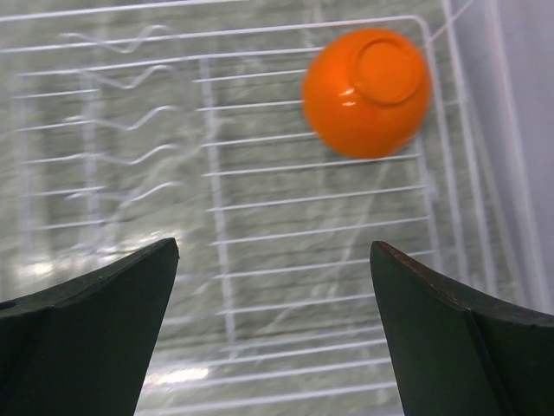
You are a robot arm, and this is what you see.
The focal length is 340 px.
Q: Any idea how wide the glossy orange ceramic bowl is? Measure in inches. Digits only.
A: 4.0
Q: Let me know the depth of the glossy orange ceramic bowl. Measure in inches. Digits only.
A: 10.3
